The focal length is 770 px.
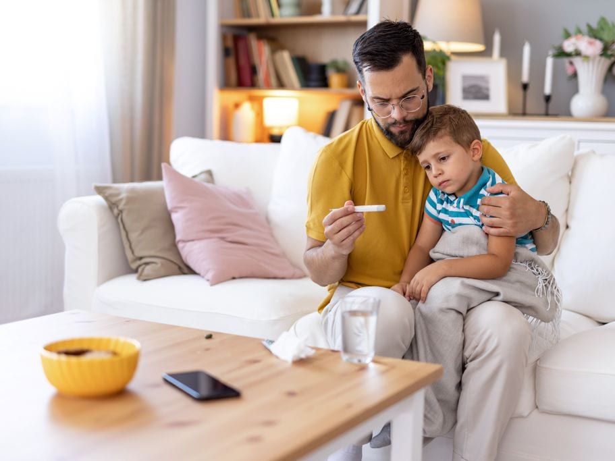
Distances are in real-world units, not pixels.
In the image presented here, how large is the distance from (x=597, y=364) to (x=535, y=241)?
31cm

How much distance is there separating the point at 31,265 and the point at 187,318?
121 centimetres

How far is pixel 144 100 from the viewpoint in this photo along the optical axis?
3.62 metres

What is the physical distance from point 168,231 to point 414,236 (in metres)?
0.96

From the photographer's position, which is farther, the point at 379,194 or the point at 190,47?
the point at 190,47

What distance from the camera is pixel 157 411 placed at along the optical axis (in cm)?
106

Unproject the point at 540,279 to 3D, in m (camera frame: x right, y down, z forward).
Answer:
(0.52, 0.11, 1.73)

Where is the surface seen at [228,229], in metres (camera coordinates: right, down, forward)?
(-0.25, 0.00, 2.48)

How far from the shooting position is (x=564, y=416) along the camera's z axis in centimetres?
169

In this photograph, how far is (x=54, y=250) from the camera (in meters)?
3.23

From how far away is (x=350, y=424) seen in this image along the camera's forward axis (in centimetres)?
104

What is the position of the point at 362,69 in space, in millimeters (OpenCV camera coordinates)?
(124, -365, 1762)

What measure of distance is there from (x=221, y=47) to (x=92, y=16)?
963 millimetres

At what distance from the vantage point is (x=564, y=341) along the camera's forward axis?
182 cm

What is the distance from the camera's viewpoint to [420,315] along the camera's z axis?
5.42 ft

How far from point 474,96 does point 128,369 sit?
2.94 metres

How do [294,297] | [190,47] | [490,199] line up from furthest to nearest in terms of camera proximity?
[190,47] → [294,297] → [490,199]

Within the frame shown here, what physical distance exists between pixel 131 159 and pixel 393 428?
2626mm

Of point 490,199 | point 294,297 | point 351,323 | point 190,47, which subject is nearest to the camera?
point 351,323

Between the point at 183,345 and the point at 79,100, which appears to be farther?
the point at 79,100

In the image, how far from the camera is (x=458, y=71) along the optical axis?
3.71 meters

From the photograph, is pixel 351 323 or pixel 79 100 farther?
pixel 79 100

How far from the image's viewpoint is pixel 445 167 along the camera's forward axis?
1687 millimetres
